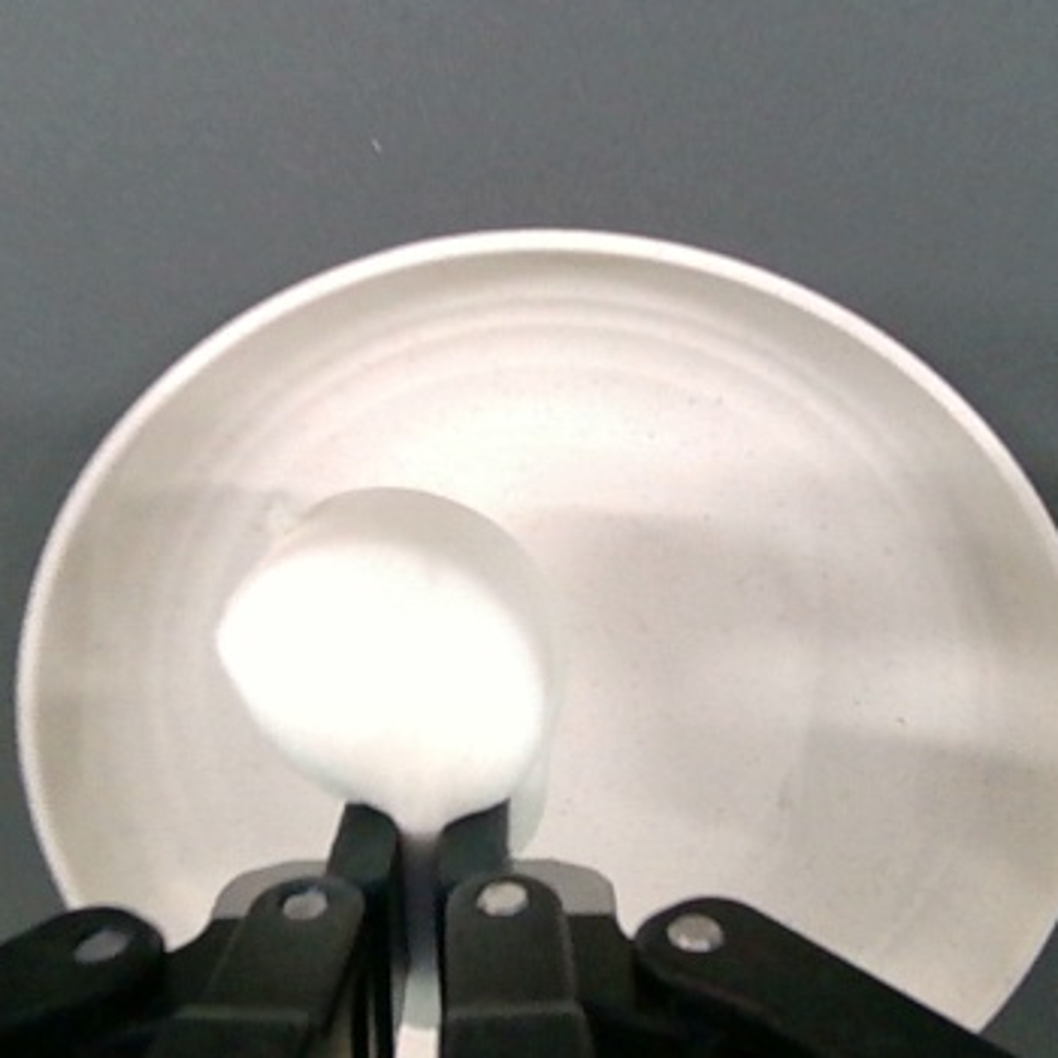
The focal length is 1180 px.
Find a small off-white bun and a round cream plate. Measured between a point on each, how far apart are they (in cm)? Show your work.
Small off-white bun: at (388, 654), depth ≈ 14.2 cm
Round cream plate: at (805, 597), depth ≈ 23.2 cm
Gap across the image ≈ 7.3 cm
Depth gap = 23.2 - 14.2 = 9.0 cm
Distance = √(gap across the image² + depth gap²) = √(7.3² + 9.0²) = 11.6 cm
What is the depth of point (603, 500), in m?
0.230
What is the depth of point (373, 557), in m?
0.145
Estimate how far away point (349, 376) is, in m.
0.225
